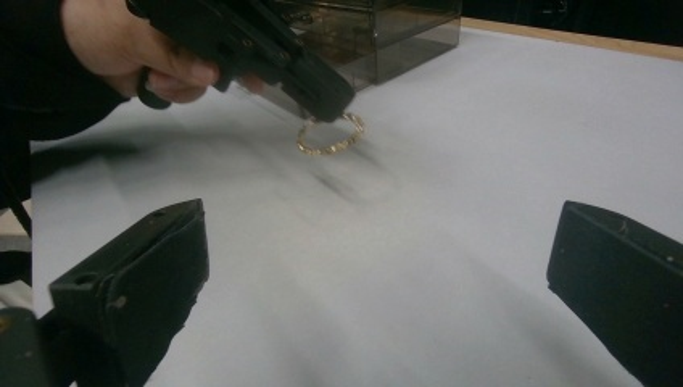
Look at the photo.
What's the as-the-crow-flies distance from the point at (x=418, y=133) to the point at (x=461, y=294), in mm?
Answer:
About 147 mm
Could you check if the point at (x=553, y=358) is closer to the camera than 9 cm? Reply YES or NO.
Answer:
NO
